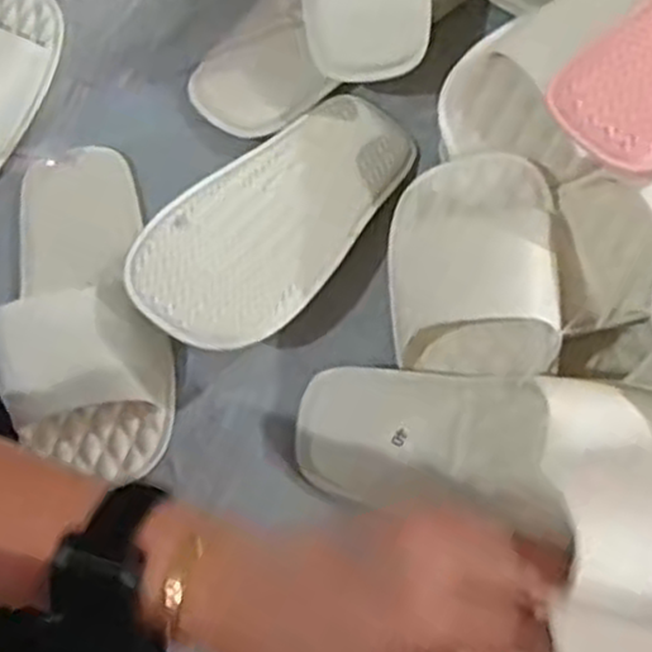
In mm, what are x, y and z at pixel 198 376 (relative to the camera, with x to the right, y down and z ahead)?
(-81, 32, 550)

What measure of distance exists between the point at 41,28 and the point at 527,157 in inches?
13.73

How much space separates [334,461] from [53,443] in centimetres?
17.1

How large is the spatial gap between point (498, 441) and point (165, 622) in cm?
23.8

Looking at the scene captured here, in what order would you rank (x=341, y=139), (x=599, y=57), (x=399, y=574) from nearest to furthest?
(x=399, y=574), (x=599, y=57), (x=341, y=139)

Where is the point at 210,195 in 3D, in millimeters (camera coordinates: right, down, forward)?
(-71, -80, 535)

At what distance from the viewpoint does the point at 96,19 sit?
61.5cm

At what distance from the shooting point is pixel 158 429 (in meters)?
0.530

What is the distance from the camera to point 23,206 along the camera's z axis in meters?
0.581

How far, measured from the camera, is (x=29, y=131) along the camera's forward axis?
59.3 cm

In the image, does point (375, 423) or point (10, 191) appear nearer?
point (375, 423)

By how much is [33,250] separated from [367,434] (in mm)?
255

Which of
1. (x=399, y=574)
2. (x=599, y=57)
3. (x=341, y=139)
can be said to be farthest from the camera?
(x=341, y=139)

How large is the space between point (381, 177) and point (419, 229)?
0.224 ft

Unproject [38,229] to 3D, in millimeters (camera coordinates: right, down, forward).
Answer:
(-195, -65, 579)

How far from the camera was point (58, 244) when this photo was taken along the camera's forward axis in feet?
1.901

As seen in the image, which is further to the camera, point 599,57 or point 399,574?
point 599,57

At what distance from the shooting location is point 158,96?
62.0 centimetres

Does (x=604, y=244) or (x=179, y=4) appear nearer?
(x=604, y=244)

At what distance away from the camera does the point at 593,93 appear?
1.579 feet

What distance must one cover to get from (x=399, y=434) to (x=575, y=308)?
0.126 meters

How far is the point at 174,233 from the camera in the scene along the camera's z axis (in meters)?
0.516

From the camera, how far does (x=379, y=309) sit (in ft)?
1.884
